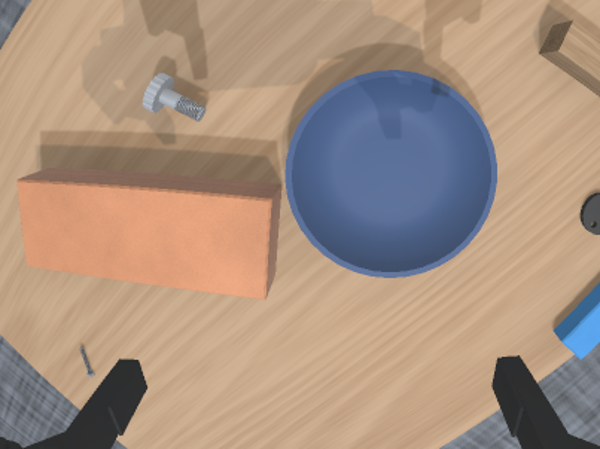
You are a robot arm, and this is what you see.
Q: Tell me whether the bolt at (x=166, y=97) is above or below the gripper axis in the wrist view, and how far. Answer in meters.
A: 0.068 m up
Q: Find the gripper displacement, left-right and up-down in the camera view, that aligns it with the bowl at (x=390, y=174). Answer in meters.
A: 0.030 m right and 0.027 m up
Q: The block at (x=154, y=228): nearer than 0.07 m to the end effector's fingertips?
A: No
Q: Robot: what's my move to the block at (x=588, y=61) in my own frame, on all axes (meters)?
A: 0.119 m right, 0.089 m up and 0.100 m forward
Q: How far forward must the end effector still travel before its fingertips draw level with the bowl at (x=390, y=174) (meters)?
A: ~0.117 m
Q: how far to the block at (x=597, y=312) from the fingertips
Answer in meters.
A: ~0.189 m
Q: distance from fingertips to the bolt at (x=87, y=363) (meters)?
A: ~0.220 m
